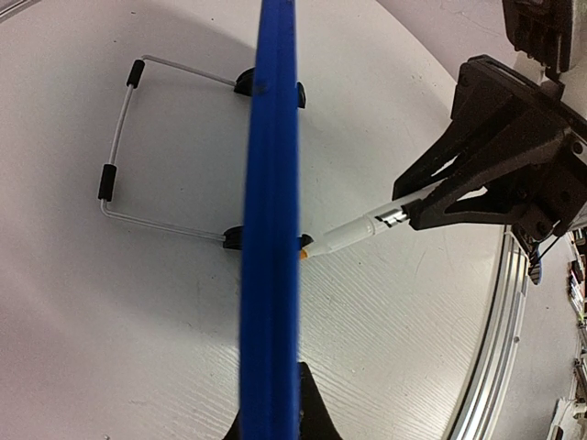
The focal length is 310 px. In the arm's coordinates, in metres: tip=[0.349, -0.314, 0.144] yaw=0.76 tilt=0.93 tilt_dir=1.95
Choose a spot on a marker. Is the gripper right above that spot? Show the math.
Marker: at (388, 215)
Spot straight below the gripper: (203, 350)
Error right in the image ≈ 0.042 m
Error up in the image ≈ 0.059 m
Image right, in the arm's axes = (cos(yaw), sin(yaw)) = (cos(0.76), sin(0.76)) = (0.725, 0.689)
Image up, in the arm's axes = (-sin(yaw), cos(yaw)) = (-0.689, 0.725)
Move = error right * image right + error up * image up = 0.042 * (0.725, 0.689) + 0.059 * (-0.689, 0.725) = (-0.010, 0.072) m
Target = tip + move = (0.349, -0.314) + (-0.010, 0.072) = (0.339, -0.242) m
Distance to move = sqrt((-0.010)^2 + 0.072^2) = 0.073 m
Lined up (within 0.02 m)? 0.073 >= 0.02, so no
